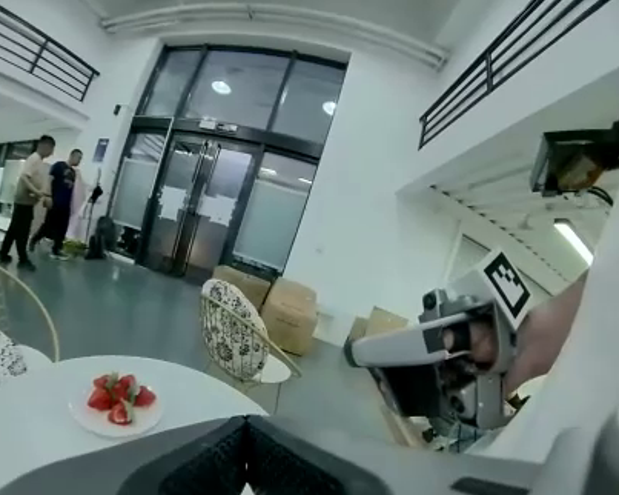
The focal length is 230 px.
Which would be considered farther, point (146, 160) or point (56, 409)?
point (146, 160)

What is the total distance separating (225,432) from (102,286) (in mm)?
3150

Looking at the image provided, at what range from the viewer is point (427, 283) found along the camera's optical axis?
3.55 m

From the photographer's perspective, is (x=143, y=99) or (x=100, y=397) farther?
(x=143, y=99)

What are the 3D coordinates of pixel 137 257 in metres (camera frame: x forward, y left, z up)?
(3.332, 2.941, -0.046)

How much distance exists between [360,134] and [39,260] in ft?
16.47

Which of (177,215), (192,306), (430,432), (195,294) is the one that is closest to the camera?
(430,432)

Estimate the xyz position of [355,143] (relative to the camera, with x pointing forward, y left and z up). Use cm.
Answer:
(354.2, -71.2, 153.0)

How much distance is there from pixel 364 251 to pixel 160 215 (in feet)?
10.95

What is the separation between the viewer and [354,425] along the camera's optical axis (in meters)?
1.60

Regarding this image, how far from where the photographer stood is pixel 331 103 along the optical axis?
153.07 inches

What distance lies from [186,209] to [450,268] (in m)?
4.28

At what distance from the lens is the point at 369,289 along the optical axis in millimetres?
3434

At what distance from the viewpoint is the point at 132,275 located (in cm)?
278.3

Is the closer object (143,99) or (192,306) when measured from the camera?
(192,306)

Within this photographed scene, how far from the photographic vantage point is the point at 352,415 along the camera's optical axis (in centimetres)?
172.6

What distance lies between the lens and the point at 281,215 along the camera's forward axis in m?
3.77

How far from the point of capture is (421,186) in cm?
318.0

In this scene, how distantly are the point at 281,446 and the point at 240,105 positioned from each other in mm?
4564

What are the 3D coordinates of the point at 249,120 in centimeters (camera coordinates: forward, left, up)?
(371.9, 88.0, 214.8)

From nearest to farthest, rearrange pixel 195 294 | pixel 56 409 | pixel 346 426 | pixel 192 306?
pixel 56 409 → pixel 346 426 → pixel 192 306 → pixel 195 294

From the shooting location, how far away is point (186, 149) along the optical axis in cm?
359.7

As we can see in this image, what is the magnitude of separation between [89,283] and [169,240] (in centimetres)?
161.4
